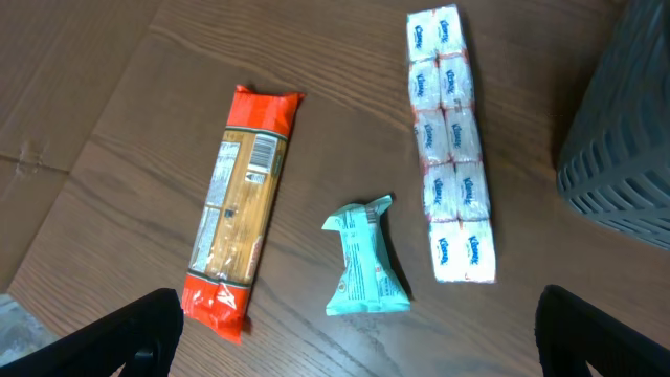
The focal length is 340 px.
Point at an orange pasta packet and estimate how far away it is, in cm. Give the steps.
Pixel: (249, 158)
Endpoints: (209, 326), (267, 95)
Span in pixels = √((267 − 209)² + (326 − 95)²) = 238 px
Real span ≈ 27.7 cm
Distance from the camera = focal length × real span / span in pixels = 340 × 27.7 / 238 = 39.6 cm
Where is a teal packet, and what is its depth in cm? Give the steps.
Pixel: (369, 292)
Endpoints: (361, 206), (368, 311)
Span in pixels = √((368 − 361)² + (311 − 206)²) = 105 px
Real span ≈ 10.9 cm
Distance from the camera = focal length × real span / span in pixels = 340 × 10.9 / 105 = 35.3 cm
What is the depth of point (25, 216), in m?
0.490
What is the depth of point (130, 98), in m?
0.513
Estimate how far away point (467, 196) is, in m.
0.300
